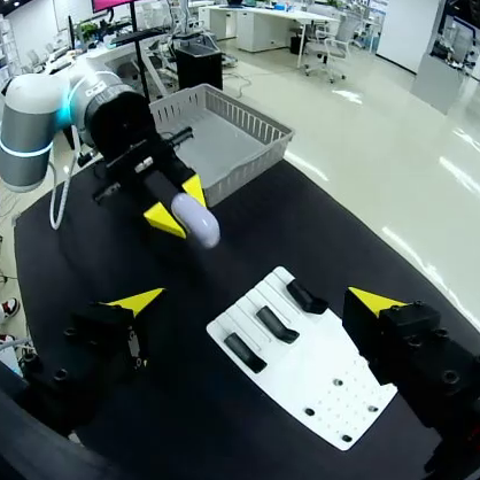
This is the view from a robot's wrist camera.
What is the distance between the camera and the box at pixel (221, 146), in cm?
56.1 centimetres.
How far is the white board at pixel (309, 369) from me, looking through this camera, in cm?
28.5 centimetres.
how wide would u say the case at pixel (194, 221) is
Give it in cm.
2.6 centimetres.
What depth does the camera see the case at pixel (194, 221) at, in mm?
195 millimetres.
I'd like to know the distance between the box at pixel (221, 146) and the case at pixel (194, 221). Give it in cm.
40.1 centimetres.
